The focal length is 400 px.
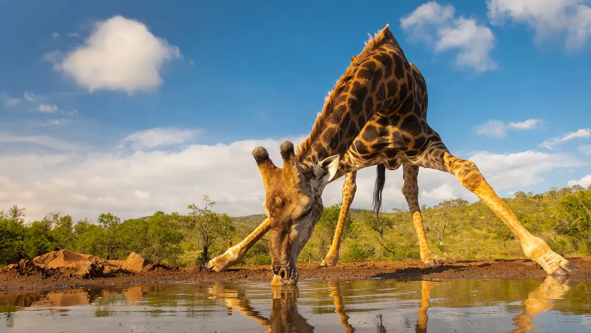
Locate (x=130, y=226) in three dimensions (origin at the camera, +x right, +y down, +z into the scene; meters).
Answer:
(-11.87, 4.34, 29.14)

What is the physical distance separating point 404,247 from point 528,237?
2250 centimetres

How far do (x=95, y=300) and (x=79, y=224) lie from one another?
30.9 m

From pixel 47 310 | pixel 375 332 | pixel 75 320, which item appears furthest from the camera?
pixel 47 310

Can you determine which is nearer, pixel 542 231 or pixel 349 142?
pixel 349 142

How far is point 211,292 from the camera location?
5930 mm

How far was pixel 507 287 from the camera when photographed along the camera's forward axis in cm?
546

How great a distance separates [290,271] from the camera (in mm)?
5016

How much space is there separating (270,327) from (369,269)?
22.0 feet

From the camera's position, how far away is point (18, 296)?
601 cm

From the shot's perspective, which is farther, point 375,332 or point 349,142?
point 349,142

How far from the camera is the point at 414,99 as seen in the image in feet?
27.1

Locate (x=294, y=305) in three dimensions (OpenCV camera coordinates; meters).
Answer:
(-0.01, 1.38, 4.01)

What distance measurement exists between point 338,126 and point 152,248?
25673mm

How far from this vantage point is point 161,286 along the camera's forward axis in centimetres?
748

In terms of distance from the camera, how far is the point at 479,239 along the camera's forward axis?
37219 millimetres

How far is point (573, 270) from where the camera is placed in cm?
621

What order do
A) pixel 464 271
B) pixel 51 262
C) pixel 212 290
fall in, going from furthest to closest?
pixel 51 262, pixel 464 271, pixel 212 290

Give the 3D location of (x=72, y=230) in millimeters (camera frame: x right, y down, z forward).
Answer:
(-17745, 5046, 32125)

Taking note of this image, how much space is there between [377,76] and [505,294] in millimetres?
4150

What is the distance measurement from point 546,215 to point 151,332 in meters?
32.6

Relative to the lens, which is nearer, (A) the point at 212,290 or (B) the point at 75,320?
(B) the point at 75,320

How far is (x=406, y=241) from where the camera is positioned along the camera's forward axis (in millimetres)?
37156
